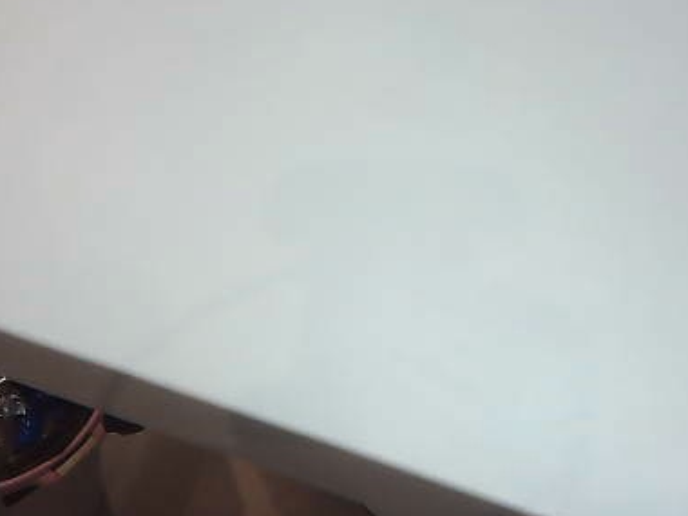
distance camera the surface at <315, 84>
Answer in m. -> 0.331 metres
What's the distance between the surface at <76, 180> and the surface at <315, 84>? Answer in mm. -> 104 millimetres
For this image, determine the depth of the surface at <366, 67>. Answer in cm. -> 34.2 centimetres
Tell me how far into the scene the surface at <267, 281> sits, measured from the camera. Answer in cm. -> 25.4 centimetres
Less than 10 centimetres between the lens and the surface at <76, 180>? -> no
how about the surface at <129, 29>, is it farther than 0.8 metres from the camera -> no
